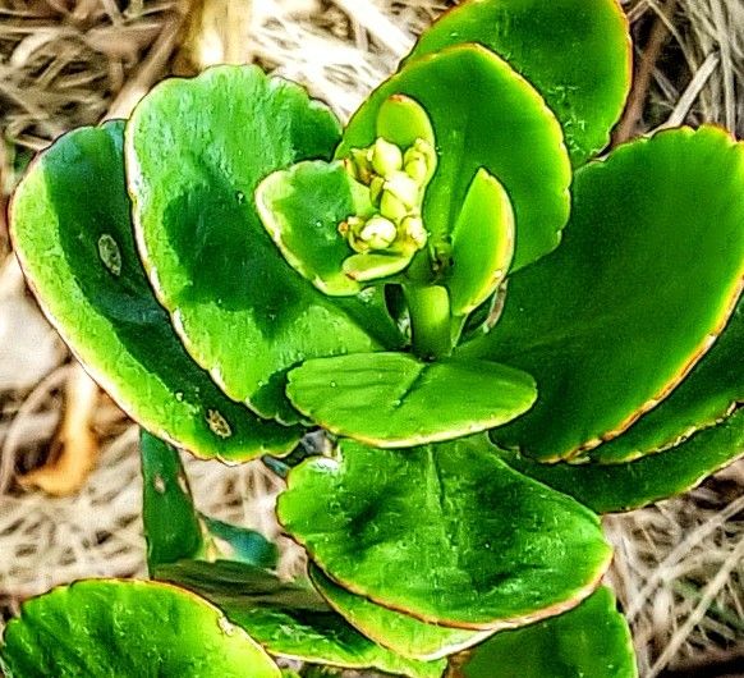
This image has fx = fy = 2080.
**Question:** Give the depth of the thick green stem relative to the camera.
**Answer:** In this image, the depth of the thick green stem is roughly 387 mm.

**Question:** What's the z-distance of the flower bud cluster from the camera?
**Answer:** The distance from the camera to the flower bud cluster is 354 mm.

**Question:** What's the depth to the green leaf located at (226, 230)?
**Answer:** The camera is separated from the green leaf located at (226, 230) by 380 mm.

